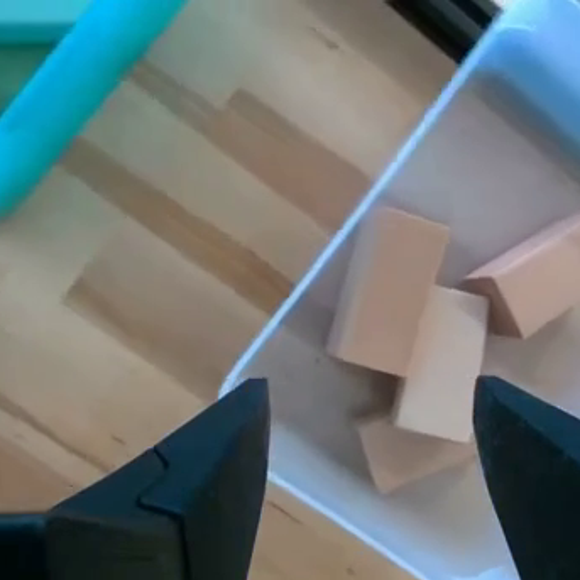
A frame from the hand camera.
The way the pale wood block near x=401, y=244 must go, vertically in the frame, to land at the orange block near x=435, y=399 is down.
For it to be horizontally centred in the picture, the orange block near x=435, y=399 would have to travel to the left.
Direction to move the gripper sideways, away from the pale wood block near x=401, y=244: left.
